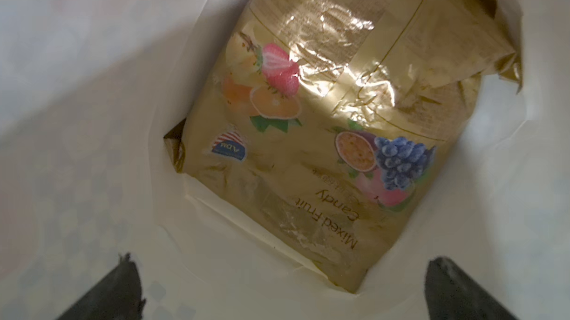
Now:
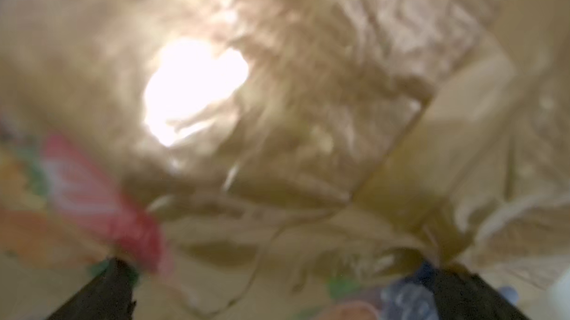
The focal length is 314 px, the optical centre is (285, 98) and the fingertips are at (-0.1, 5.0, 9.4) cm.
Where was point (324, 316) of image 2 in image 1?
[347, 136]
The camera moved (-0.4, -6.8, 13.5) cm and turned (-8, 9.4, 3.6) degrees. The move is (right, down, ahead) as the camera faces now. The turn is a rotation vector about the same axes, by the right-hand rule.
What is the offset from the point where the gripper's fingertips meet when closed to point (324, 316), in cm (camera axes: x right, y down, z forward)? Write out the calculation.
Match in image 1: (347, 136)
Lens distortion: small
Without the rotation = (347, 136) rotated by (8, -9.4, -3.6) degrees = (295, 89)
Disparity in y = 89 - 316 = -227 px
Pixels from centre = 89 - 98 = -9 px
Depth = (focal length * move down - pixels from centre * move ahead) / disparity = (314 * (-6.8) - (-9) * 13.5) / (-227) = (-2135.2 - (-121.5)) / (-227) = -2013.7 / (-227) = 8.9 cm
Right of the camera: about 1.1 cm
Down from the camera: about 5.8 cm
From the fingertips = (right, down, depth) - fingertips = (1.1, 5.8, 8.9) - (-0.1, 5.0, 9.4) = (1.2, 0.8, -0.5) cm
Would closing now pinch that exact spot? yes
